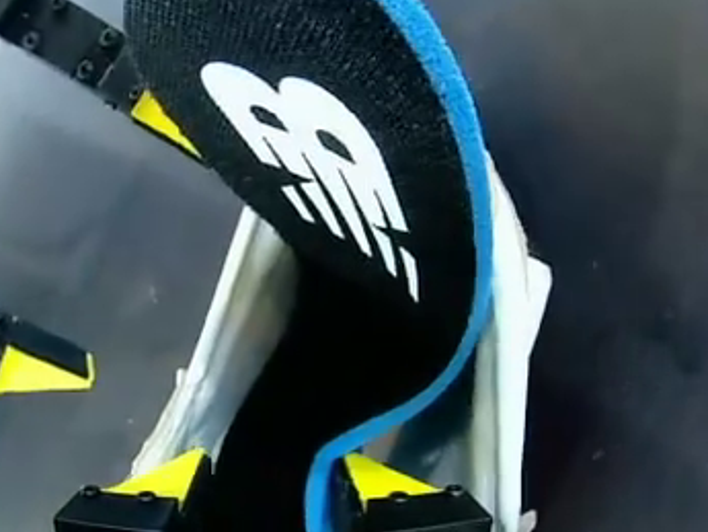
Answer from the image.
Q1. Say the depth of the point at (534,512).
A1. The camera is 14 cm from the point at (534,512).

Q2. Does the camera see the point at (181,366) at a greater distance than the point at (173,173)? True or false?
A2. False.

Q3. In this picture, how far from the camera is the point at (600,13)?
A3. About 19 cm from the camera.

Q4. If you measured from the camera, how much farther would the point at (21,288) be than the point at (481,77)?
A4. Close to 7 cm.

Q5. What's the as-the-crow-flies distance from the point at (600,13) to the point at (181,366)?
A5. Straight line: 31 cm.

Q6. Please compute the straight-line distance between the point at (173,173) and the point at (481,77).
A6. That's roughly 19 cm.

Q7. What's the camera depth reading for the point at (522,40)?
A7. About 21 cm.

